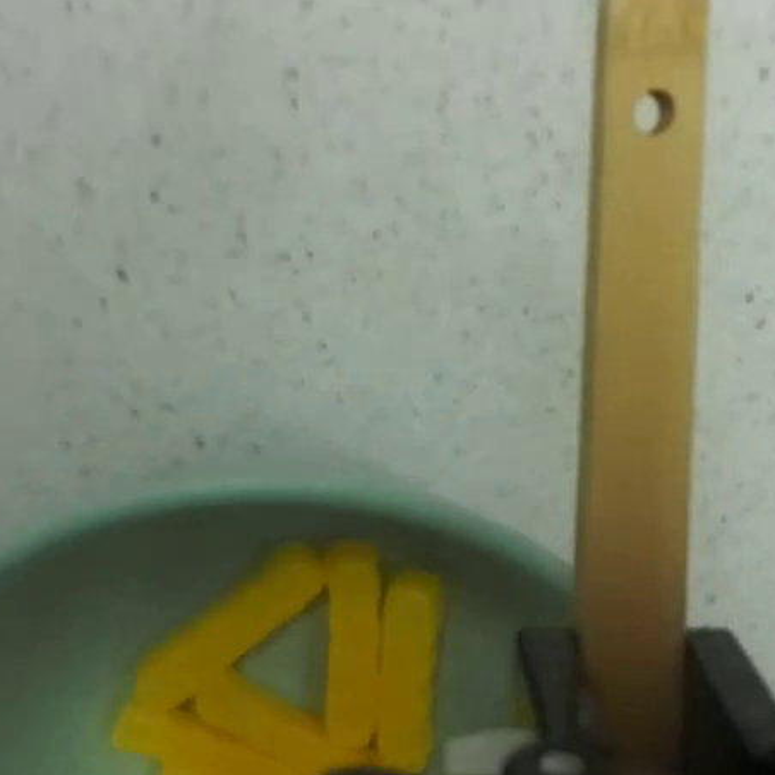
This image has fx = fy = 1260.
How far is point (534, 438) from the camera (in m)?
0.290
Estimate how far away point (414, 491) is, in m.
0.293
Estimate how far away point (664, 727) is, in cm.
16.1
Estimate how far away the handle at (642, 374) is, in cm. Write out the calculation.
Real size ≈ 1.4 cm
Edges: (583, 372), (694, 377)
Size in the image = √((694 − 583)² + (377 − 372)²) = 111 px
Depth = focal length × real size / size in the image = 1260 × 1.4 / 111 = 15.9 cm
